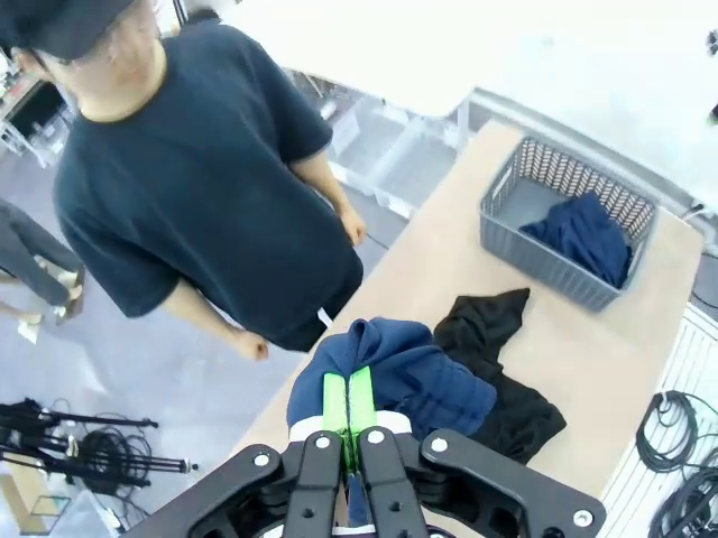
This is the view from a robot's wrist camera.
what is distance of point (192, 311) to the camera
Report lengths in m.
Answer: 0.751m.
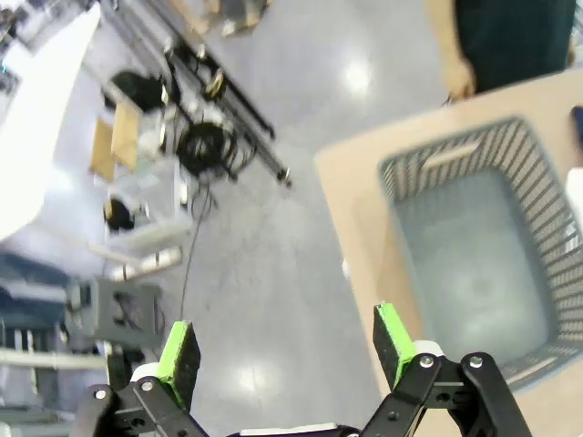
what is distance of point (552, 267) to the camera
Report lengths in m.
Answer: 0.355m.
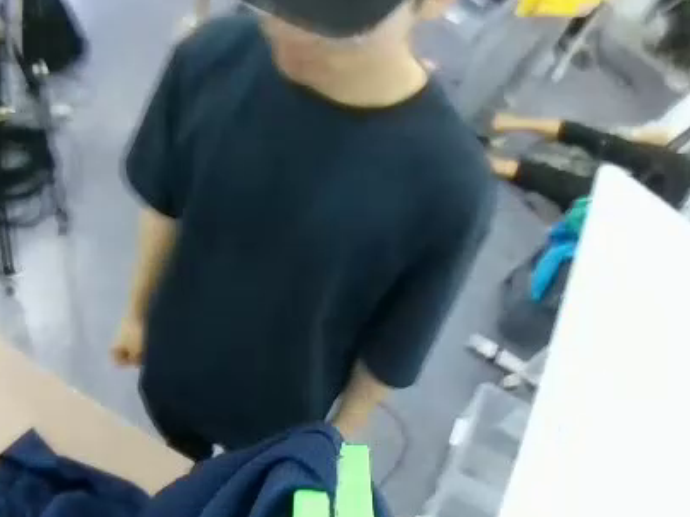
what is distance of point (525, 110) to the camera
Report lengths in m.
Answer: 3.413m.
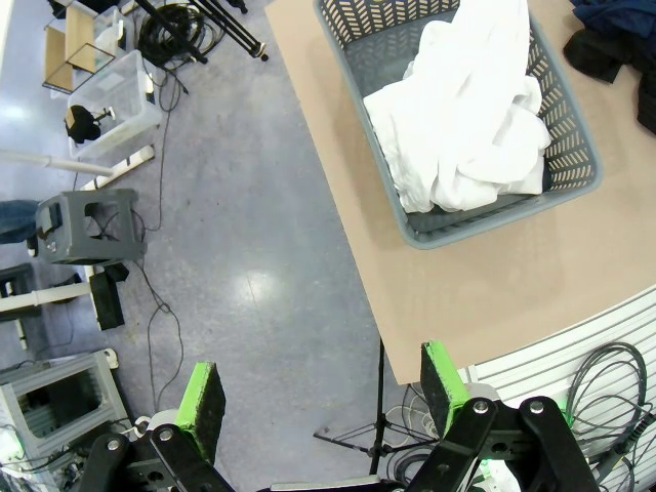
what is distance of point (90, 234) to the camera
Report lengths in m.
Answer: 1.670m.
